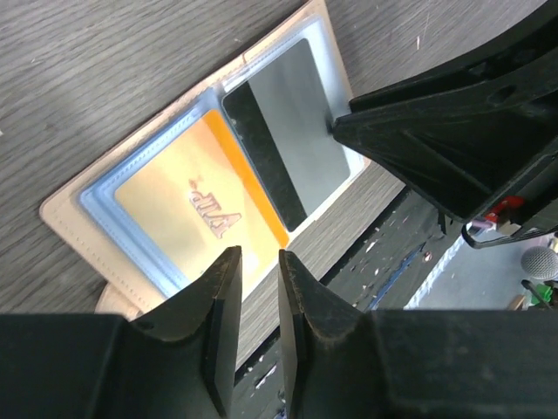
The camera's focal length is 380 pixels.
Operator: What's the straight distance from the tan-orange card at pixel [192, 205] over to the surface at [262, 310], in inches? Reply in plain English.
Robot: The distance from the tan-orange card at pixel [192, 205] to the surface at [262, 310] is 3.5 inches.
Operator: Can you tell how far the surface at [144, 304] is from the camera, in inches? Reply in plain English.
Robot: The distance between the lens and the surface at [144, 304] is 6.5 inches.
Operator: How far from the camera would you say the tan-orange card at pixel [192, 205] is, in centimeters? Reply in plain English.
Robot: The distance from the camera to the tan-orange card at pixel [192, 205] is 16.5 centimeters.
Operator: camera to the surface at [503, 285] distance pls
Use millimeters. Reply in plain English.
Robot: The surface at [503, 285] appears at a camera distance of 583 millimeters.
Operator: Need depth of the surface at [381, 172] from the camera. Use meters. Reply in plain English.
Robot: The surface at [381, 172] is at a depth of 0.272 meters.
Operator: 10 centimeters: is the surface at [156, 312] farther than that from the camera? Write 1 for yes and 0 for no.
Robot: 0
